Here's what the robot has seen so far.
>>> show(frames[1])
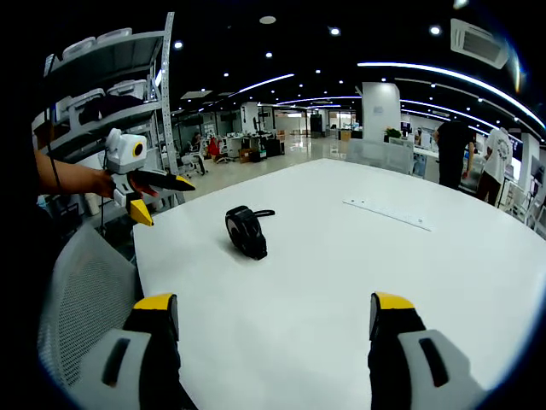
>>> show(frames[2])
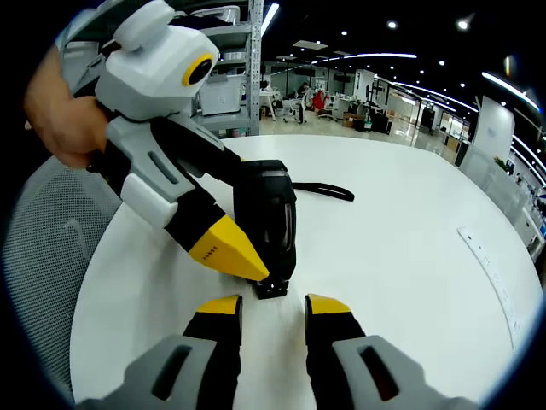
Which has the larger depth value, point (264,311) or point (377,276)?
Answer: Point (377,276).
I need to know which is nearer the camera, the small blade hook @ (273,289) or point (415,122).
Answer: The small blade hook @ (273,289).
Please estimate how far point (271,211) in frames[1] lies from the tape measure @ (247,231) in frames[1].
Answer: 17.5 cm.
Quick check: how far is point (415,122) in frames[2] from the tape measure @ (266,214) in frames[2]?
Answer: 646.1 cm.
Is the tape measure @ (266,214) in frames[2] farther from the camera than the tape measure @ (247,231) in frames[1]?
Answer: Nope.
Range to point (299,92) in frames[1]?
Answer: 498.8 cm.
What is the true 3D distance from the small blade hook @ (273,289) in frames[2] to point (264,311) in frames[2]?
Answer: 2.0 cm.
